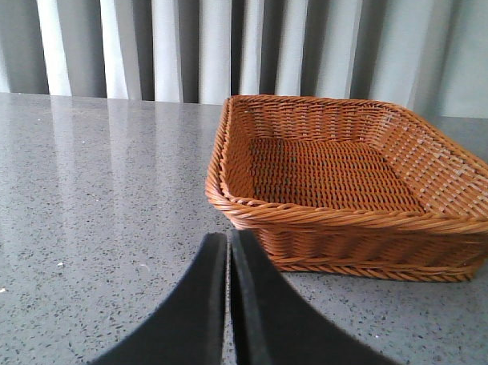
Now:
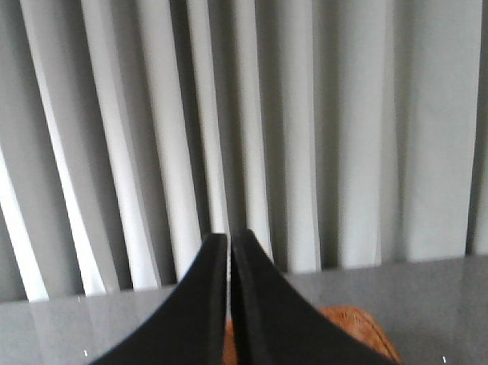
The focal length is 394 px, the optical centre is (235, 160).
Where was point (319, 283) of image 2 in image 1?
hidden
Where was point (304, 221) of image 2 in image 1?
[342, 49]
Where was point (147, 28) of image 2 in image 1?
out of view
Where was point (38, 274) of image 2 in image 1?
[62, 62]
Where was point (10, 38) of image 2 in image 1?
out of view
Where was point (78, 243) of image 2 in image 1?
[107, 33]
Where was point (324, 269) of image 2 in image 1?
hidden
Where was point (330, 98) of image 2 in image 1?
out of view
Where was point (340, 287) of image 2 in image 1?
hidden
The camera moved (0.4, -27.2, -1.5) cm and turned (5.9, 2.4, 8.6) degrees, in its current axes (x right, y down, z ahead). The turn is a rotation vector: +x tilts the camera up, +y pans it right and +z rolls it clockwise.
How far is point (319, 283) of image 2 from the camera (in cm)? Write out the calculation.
In image 1: hidden, so can't triangulate
Estimated depth ≈ 77.1 cm
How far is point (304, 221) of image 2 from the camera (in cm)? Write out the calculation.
In image 1: (342, 49)
Lens distortion: small
With the camera's turn undone = (342, 49) rotated by (-5.9, -2.4, -8.6) degrees = (308, 80)
Disparity in y = 80 - 221 = -141 px
Pixels from centre = 80 - 160 = -80 px
Depth = (focal length · move down - pixels from centre · move ahead) / disparity = (394 · (-27.2) - (-80) · (-1.5)) / (-141) = (-10716.8 - 120) / (-141) = -10836.8 / (-141) = 76.9 cm
